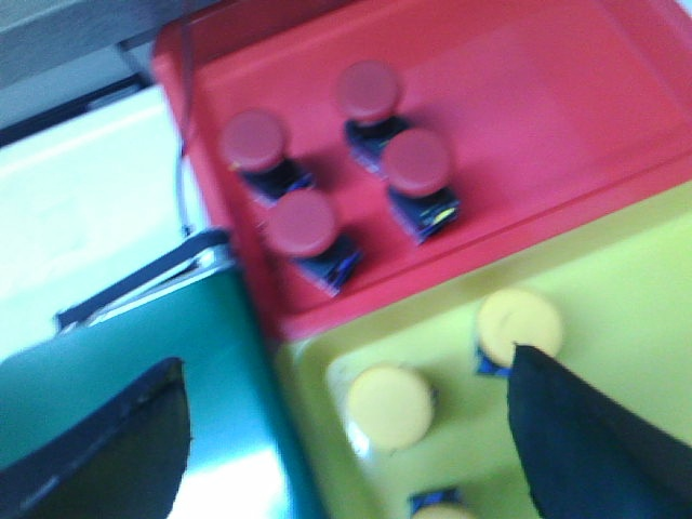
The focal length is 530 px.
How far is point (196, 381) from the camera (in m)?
0.257
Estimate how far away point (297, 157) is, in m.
0.367
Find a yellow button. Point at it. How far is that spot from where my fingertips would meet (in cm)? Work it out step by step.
Where the fingertips would meet: at (352, 391), depth ~ 11.7 cm
Yellow button: at (515, 316), depth ~ 24.0 cm
Forward = object depth - fingertip depth = 24.0 - 11.7 = 12.3 cm
Right of the fingertips ~ 7.4 cm
Down from the fingertips ~ -0.1 cm
Total distance = sqrt(forward**2 + right**2 + down**2) = sqrt(12.3**2 + 7.4**2 + (-0.1)**2) = 14.4 cm
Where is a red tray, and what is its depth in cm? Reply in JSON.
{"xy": [558, 100], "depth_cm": 35.4}
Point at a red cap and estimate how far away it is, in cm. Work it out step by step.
Location: (301, 229)
Edge pixels: (267, 223), (336, 223)
Size in the image = 336 - 267 = 69 px
True size ~ 3.6 cm
Distance from the camera = focal length * true size / size in the image = 530 * 3.6 / 69 = 27.7 cm
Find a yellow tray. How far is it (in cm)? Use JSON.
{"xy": [616, 275], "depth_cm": 31.2}
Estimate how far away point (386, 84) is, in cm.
28.9
